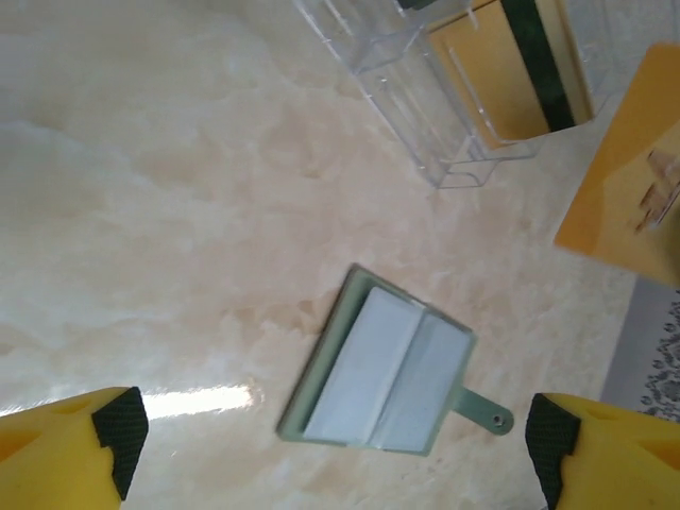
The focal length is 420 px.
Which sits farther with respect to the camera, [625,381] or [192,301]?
[625,381]

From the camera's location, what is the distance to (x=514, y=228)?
34.8 centimetres

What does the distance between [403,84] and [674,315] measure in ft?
2.115

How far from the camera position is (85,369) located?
16.1 centimetres

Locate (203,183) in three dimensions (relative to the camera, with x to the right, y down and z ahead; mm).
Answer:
(-54, -31, 175)

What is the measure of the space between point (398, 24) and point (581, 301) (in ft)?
1.349

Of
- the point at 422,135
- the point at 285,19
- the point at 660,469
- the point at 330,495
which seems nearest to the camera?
the point at 660,469

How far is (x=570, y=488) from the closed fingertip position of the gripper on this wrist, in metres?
0.048

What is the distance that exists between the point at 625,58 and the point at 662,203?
1.126 feet

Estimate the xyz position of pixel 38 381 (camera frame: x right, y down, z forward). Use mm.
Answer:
(-108, 45, 152)

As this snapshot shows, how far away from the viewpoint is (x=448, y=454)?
14.31 inches

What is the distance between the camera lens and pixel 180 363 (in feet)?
0.610

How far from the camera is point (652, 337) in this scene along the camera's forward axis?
2.100 ft

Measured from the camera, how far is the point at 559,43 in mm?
188

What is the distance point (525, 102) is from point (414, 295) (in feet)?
0.437

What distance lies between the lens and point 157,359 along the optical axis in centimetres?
17.9

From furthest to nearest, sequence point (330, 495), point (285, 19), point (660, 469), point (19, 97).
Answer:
point (330, 495)
point (285, 19)
point (19, 97)
point (660, 469)

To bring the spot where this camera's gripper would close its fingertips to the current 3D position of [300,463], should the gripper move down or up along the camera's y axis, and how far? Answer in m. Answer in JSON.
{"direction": "down", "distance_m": 0.088}

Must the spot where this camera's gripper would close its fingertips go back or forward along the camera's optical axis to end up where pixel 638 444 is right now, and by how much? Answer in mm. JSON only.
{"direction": "back", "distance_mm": 27}

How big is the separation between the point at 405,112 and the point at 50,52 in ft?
0.556

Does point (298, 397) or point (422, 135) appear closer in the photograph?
point (298, 397)

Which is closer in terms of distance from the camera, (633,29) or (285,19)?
(285,19)

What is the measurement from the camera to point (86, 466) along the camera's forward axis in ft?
0.241

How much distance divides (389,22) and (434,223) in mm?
123

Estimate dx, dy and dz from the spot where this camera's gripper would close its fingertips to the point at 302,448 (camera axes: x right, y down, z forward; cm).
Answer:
(-1.9, 7.8, 15.3)

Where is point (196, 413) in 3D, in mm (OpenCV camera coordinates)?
(-65, 73, 197)

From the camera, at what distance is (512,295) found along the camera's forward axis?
0.373 metres
